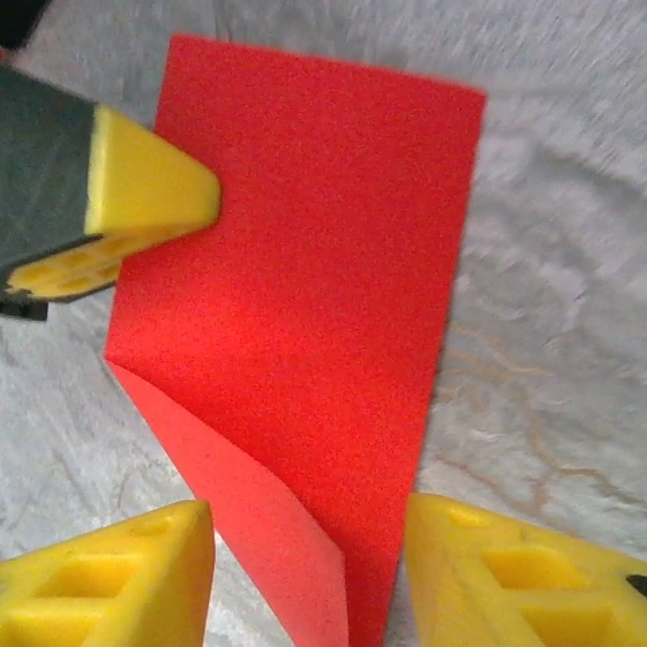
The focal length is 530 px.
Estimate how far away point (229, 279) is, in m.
0.162
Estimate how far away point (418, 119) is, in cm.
16.2
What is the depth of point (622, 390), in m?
0.133
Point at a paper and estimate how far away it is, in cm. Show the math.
Pixel: (276, 336)
Endpoints: (114, 313), (433, 376)
Size in the image = √((433 − 114)² + (376 − 313)²) = 325 px
Physical size ≈ 10.0 cm
Distance from the camera = focal length × physical size ÷ size in the image = 530 × 10.0 ÷ 325 = 16.3 cm
